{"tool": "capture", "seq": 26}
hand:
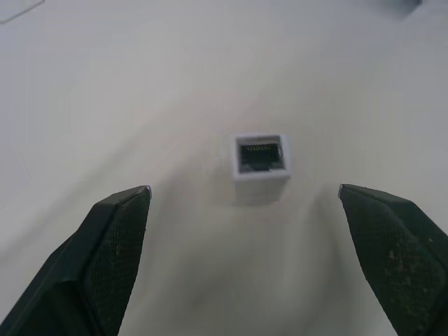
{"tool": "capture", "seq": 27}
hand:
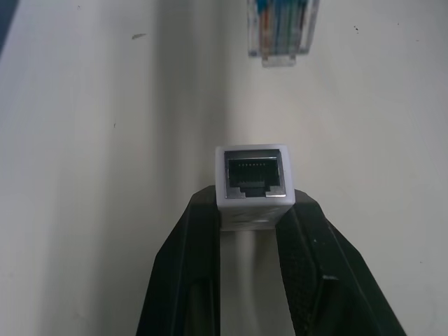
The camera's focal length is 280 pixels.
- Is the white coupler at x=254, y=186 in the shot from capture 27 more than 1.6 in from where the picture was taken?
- Yes
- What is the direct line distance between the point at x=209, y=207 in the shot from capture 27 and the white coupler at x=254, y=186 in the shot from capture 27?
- Roughly 0.6 in
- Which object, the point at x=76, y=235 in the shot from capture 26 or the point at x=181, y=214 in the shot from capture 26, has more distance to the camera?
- The point at x=181, y=214 in the shot from capture 26
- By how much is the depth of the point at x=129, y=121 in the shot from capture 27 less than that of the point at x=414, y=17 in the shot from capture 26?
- 1.6 in
